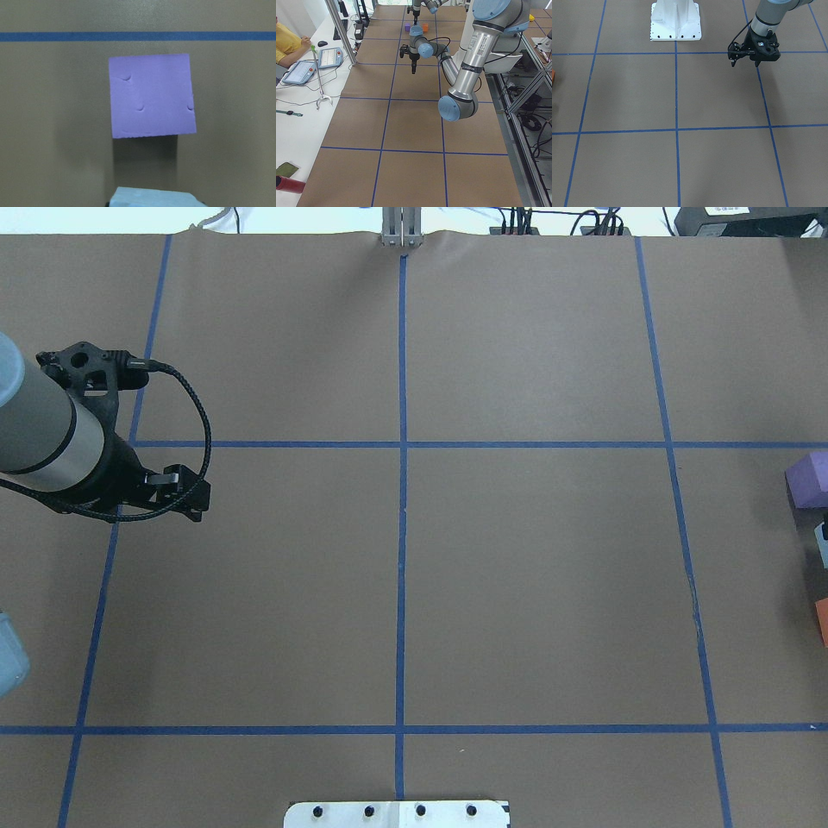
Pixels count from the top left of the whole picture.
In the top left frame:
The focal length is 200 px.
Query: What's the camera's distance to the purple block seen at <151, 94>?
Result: 14.7 cm
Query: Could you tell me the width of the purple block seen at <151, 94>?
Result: 6.1 cm
